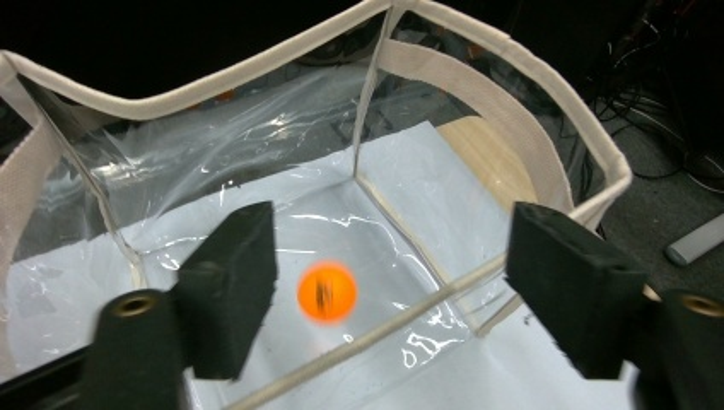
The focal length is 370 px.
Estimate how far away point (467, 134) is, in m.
0.468
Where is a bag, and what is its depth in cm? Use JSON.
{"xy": [393, 139], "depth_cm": 44.6}
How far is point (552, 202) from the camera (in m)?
0.216
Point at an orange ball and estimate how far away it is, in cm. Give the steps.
Position in the image: (323, 275)
Edges: (297, 292), (356, 292)
Size in the image = 356 - 297 = 59 px
Physical size: about 5.2 cm
Distance = focal length * physical size / size in the image = 370 * 5.2 / 59 = 32.6 cm
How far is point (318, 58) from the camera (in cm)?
22.7
